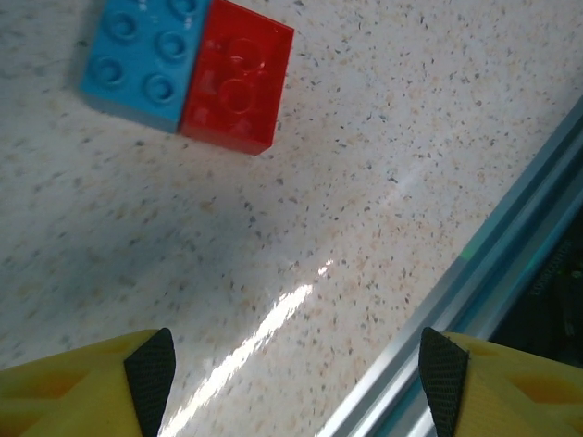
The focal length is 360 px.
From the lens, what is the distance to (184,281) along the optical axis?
0.467 feet

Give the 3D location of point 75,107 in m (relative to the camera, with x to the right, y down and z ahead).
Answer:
(-0.078, -0.040, 0.129)

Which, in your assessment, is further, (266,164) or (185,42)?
(266,164)

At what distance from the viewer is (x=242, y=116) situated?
0.130 metres

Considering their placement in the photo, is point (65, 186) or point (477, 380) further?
point (65, 186)

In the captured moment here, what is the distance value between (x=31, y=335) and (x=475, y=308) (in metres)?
0.215

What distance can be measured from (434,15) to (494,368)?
7.51 inches

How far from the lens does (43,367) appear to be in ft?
0.228

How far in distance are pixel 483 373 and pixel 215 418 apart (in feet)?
0.383

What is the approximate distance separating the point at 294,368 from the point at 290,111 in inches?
4.47

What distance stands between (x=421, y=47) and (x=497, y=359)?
0.556 ft

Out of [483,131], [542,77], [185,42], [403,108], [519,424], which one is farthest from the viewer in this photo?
[542,77]

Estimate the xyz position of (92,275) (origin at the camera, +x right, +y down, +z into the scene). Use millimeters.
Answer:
(-73, 21, 130)

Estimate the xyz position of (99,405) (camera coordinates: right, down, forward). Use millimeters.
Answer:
(-33, 32, 61)

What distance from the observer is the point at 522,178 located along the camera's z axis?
8.57 inches

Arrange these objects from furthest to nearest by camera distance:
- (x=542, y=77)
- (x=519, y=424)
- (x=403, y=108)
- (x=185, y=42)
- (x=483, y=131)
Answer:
(x=542, y=77), (x=483, y=131), (x=403, y=108), (x=185, y=42), (x=519, y=424)

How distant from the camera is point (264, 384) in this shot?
15.3cm

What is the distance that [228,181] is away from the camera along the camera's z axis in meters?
0.149

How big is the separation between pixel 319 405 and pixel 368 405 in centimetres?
2.8

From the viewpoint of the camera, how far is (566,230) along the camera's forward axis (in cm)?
22.7

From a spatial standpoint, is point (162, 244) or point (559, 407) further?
point (162, 244)

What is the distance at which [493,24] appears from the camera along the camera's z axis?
20.9 cm

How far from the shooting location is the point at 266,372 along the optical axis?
15.4cm
